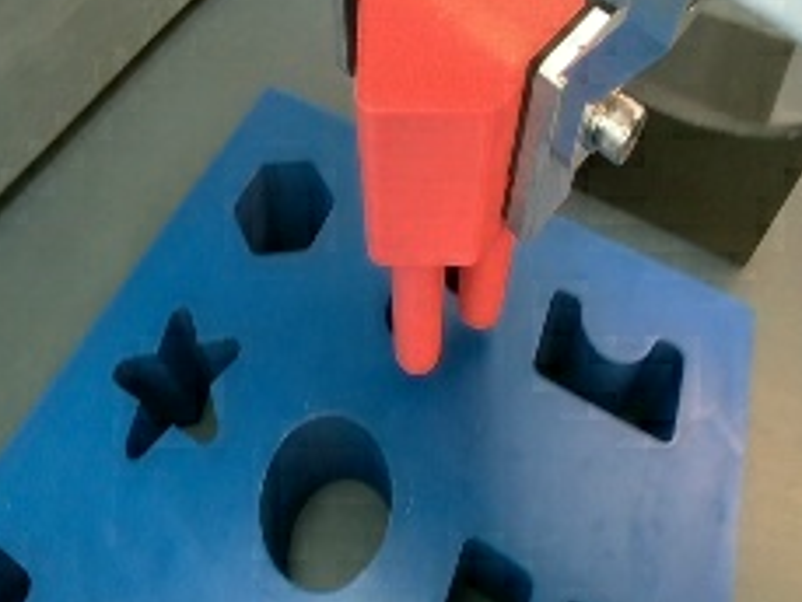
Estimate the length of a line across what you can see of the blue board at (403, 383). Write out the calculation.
Physical size ≈ 24.9 cm
Opposite edges: (57, 383), (747, 383)
Apparent size = 747 - 57 = 690 px
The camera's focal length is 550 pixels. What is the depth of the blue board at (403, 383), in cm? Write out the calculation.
Distance from the camera = focal length * physical size / apparent size = 550 * 24.9 / 690 = 19.8 cm
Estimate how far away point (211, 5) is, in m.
0.382
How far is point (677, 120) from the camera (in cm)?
25.1
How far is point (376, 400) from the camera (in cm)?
19.3
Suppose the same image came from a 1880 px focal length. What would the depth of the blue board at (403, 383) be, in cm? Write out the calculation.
Distance from the camera = focal length * physical size / apparent size = 1880 * 24.9 / 690 = 67.8 cm
